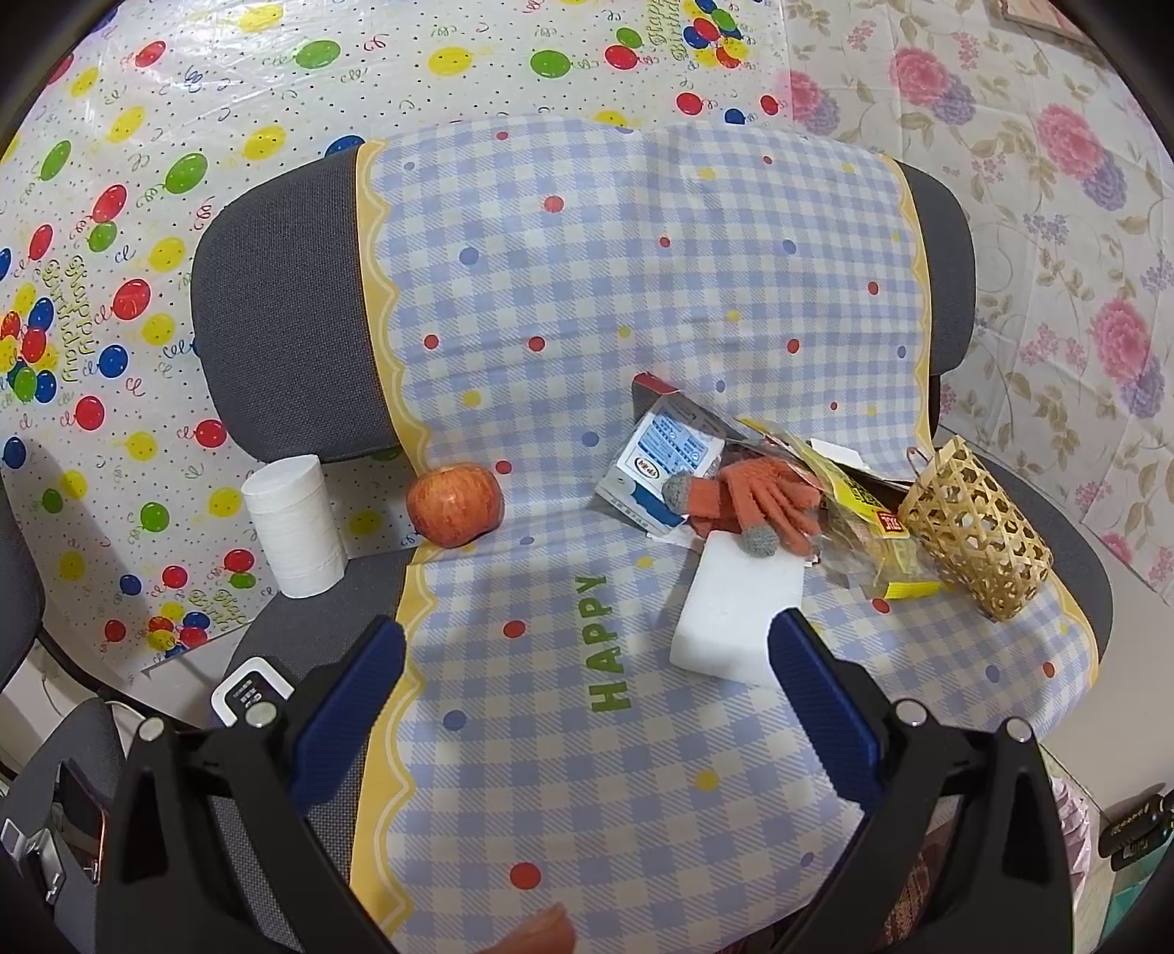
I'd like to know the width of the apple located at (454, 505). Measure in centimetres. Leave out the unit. 7.8
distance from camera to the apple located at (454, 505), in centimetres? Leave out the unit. 35.2
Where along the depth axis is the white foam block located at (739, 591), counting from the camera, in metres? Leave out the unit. 0.251
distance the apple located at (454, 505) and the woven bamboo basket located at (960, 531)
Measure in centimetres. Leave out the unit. 39.4
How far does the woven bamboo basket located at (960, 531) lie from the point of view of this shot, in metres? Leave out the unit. 0.245
